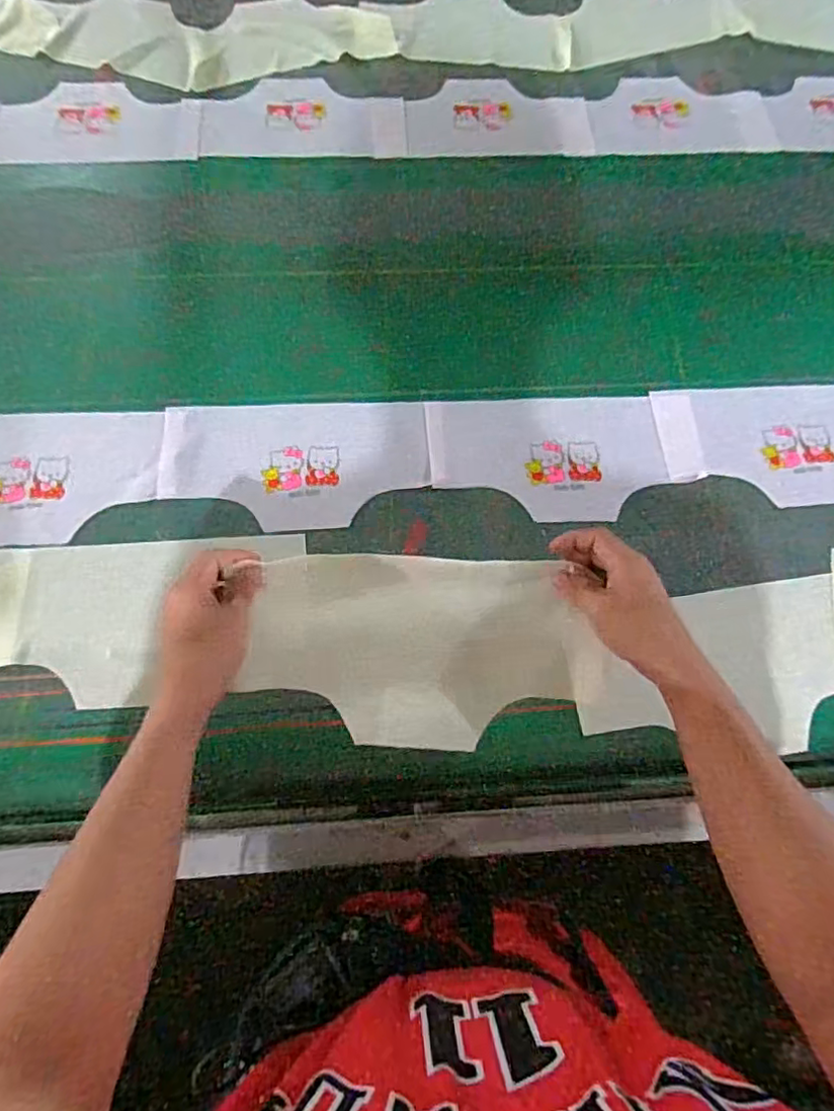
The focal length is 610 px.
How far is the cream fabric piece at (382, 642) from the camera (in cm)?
51.4
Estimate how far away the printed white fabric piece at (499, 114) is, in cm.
86.1
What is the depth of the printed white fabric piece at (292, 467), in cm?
66.8
